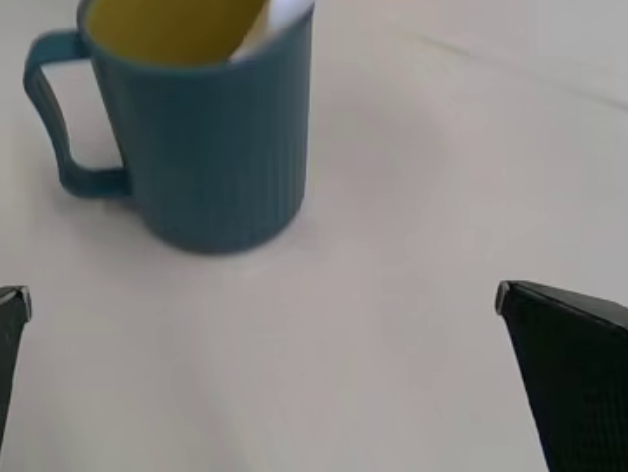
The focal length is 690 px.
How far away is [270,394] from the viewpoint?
0.795 feet

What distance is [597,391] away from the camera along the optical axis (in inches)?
3.20

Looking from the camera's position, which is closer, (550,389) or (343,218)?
(550,389)

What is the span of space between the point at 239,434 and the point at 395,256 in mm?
96

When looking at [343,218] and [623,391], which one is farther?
[343,218]

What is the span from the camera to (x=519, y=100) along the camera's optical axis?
13.68 inches

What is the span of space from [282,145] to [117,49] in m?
0.07

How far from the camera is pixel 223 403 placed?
0.24 meters

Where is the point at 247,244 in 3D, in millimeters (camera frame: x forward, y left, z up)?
(272, 27, -3)

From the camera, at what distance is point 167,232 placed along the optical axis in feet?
0.89

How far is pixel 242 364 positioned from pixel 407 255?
0.267 feet

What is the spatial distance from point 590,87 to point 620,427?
31.1 cm

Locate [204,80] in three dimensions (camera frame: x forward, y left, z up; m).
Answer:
(0.210, 0.034, 0.048)

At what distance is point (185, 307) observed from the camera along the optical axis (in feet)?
0.87

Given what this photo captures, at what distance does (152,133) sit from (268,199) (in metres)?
0.05

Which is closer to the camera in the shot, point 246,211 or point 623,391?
point 623,391

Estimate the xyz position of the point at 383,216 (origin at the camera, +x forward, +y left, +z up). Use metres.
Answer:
(0.295, -0.028, 0.008)

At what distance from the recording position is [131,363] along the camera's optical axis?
249 mm

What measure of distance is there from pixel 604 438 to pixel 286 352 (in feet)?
0.59

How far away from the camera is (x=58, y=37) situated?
0.23 metres

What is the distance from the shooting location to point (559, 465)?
8.9cm
